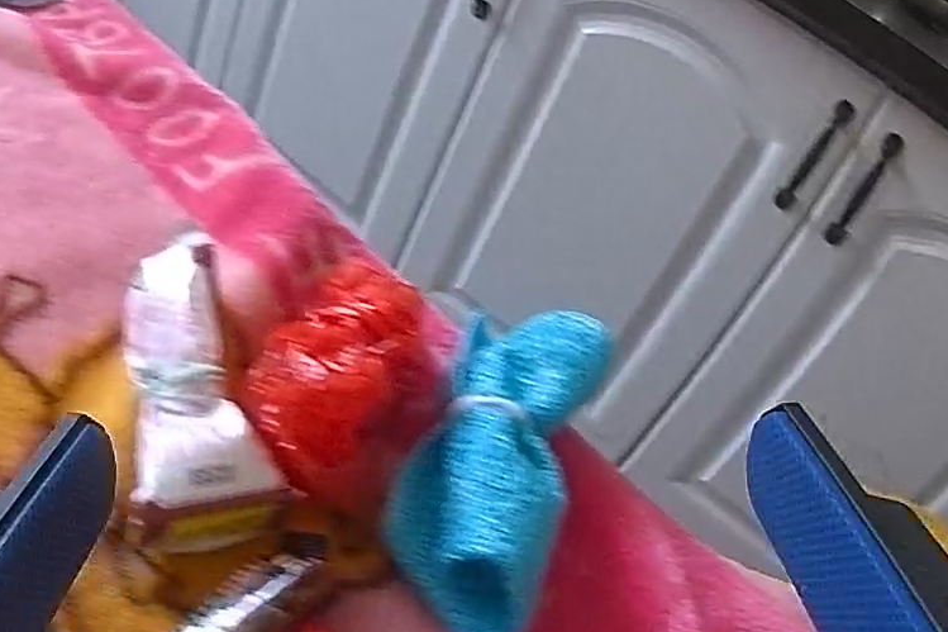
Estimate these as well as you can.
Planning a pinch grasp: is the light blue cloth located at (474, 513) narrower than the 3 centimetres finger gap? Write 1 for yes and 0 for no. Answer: 0
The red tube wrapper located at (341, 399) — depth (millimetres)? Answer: 249 millimetres
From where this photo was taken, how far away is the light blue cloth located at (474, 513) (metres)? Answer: 0.238 metres
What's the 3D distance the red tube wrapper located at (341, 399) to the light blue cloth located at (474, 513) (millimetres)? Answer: 57 millimetres
